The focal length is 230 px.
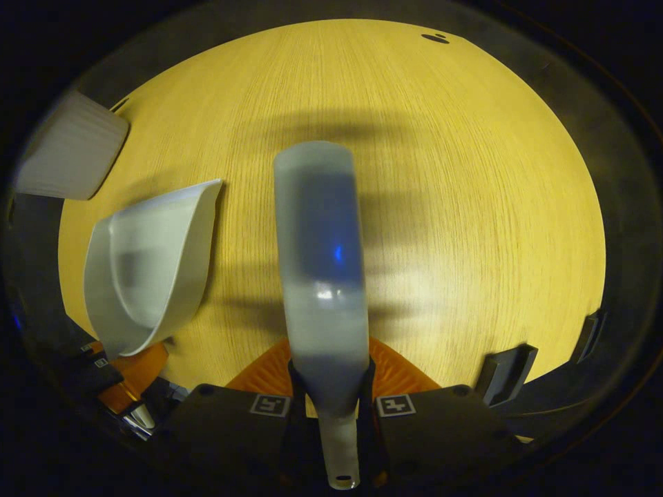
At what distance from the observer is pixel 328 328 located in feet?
0.282

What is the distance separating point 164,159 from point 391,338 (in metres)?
0.308

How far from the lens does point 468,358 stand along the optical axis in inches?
5.43

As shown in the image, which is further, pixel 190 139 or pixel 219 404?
pixel 190 139

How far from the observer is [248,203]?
16.7 centimetres

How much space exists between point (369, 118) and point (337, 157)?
0.114m

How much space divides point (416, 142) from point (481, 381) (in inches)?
9.58

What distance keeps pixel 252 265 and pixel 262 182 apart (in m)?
0.076

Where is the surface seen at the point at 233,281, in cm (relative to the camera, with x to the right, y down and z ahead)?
(-7.9, 3.0, 16.4)

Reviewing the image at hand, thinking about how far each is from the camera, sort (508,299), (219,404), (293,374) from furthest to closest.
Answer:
(508,299), (293,374), (219,404)

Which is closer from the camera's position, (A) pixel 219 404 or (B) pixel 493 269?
(A) pixel 219 404

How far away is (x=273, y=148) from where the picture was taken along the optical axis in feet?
0.551

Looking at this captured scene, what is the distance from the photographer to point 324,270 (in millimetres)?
86

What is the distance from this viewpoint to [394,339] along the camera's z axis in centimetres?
14.8

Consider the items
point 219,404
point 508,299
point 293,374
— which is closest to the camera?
point 219,404

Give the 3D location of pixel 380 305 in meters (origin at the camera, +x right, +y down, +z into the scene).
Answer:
(0.035, 0.046, 0.151)

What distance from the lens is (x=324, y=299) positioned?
8.6cm

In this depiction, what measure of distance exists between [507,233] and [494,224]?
1.6cm

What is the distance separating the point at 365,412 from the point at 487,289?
141 mm

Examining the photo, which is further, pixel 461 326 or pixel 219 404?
pixel 461 326

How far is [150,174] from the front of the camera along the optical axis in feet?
0.595

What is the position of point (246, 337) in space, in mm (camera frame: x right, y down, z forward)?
(-70, 84, 159)

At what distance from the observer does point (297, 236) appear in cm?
8.8
